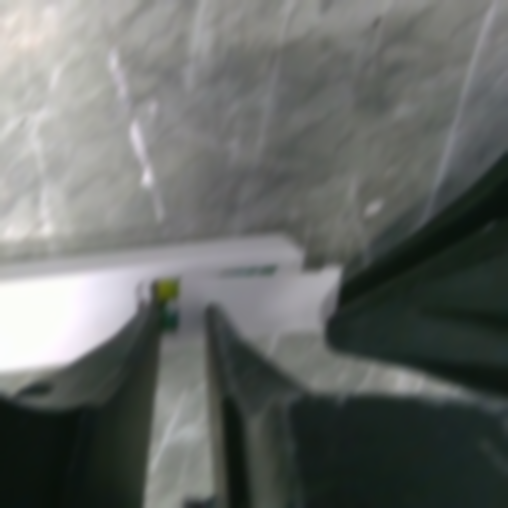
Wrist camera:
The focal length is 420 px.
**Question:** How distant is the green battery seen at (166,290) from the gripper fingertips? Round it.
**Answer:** approx. 1 cm

